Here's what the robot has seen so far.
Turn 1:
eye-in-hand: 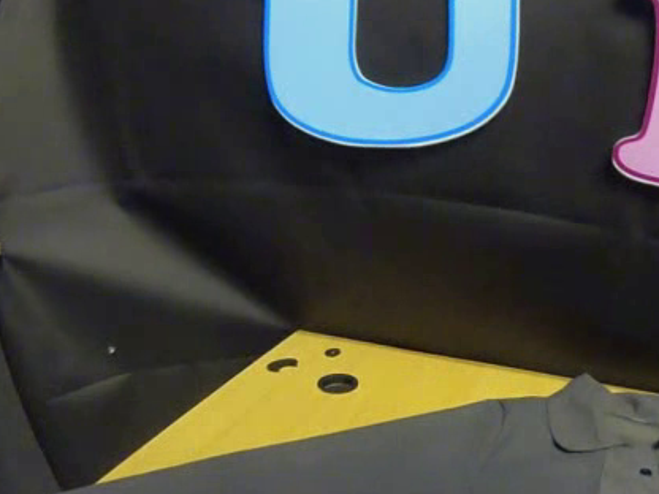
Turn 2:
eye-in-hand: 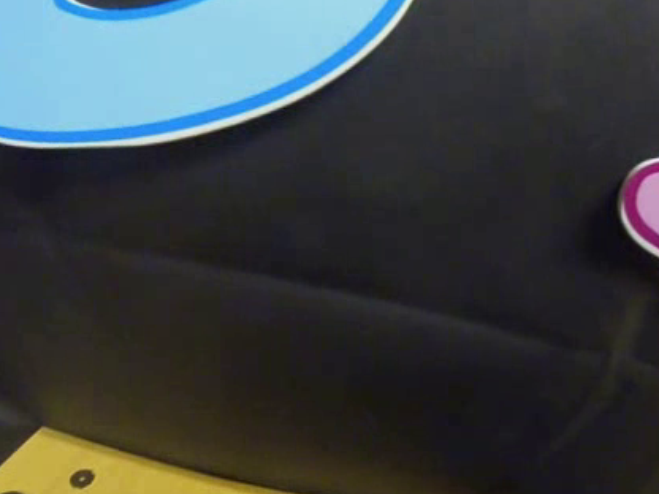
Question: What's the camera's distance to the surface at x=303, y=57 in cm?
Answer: 20.6 cm

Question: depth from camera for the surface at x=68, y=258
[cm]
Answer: 28.6 cm

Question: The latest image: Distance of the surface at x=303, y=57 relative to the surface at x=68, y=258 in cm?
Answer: 18.9 cm

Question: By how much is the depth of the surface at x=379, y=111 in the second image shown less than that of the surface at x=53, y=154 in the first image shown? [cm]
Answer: 52.1 cm

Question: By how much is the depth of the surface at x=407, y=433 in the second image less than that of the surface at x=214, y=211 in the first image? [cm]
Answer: 44.2 cm

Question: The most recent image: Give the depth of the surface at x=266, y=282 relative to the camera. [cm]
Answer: 26.6 cm

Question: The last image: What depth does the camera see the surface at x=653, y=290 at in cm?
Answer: 21.6 cm

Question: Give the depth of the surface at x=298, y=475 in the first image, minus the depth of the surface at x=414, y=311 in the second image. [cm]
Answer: 19.9 cm

